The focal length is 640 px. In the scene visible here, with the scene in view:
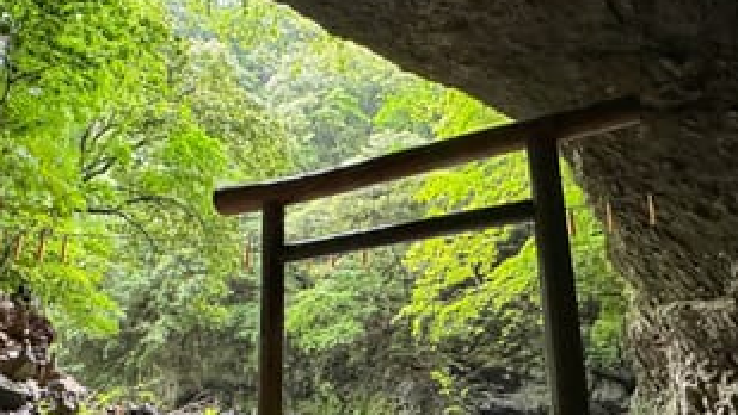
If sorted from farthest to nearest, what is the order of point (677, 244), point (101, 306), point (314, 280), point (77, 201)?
point (314, 280) > point (101, 306) > point (77, 201) > point (677, 244)

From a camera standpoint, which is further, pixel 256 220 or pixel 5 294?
pixel 256 220

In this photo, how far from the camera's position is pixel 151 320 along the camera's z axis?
1979 centimetres

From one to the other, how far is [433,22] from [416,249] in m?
6.36

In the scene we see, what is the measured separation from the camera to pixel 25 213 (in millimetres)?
10383

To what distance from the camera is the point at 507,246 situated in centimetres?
1837

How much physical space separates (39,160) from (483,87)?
7144mm

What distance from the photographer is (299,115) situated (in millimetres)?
23094

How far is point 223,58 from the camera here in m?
15.5

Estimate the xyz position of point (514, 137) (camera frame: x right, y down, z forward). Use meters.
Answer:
(1.23, -0.58, 5.56)

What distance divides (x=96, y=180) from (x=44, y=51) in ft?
13.9

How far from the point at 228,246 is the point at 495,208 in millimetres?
9693

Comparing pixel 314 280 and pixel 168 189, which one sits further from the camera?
pixel 314 280

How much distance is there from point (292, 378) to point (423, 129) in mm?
9216

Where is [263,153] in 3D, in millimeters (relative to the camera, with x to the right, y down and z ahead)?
(-2483, -1221, 14956)

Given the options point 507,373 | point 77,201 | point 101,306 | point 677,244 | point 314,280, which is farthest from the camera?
point 314,280

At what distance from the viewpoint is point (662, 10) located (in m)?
5.60

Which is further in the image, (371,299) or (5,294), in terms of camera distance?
(371,299)

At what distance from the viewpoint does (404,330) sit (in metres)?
18.1

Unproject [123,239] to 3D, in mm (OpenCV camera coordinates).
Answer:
(-6128, 827, 15566)

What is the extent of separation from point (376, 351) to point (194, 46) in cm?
952

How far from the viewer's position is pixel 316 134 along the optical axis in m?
25.7

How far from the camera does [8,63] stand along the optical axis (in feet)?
32.0
